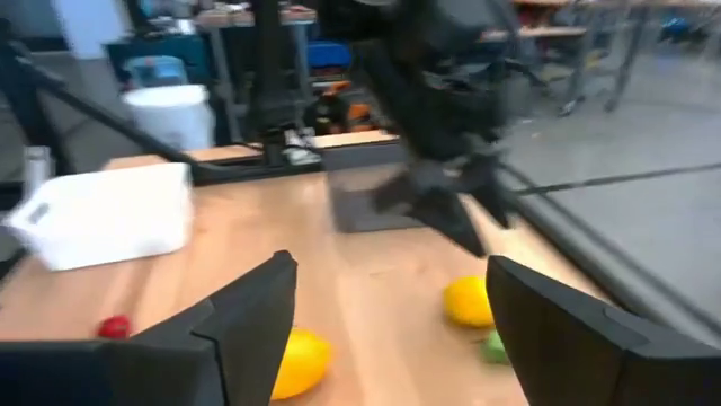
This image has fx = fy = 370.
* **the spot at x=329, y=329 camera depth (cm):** 39.8
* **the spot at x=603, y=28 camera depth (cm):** 330.8
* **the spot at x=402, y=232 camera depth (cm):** 54.5
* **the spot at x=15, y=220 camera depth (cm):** 45.5
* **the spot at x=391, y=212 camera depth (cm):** 28.6
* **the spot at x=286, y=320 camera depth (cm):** 9.3
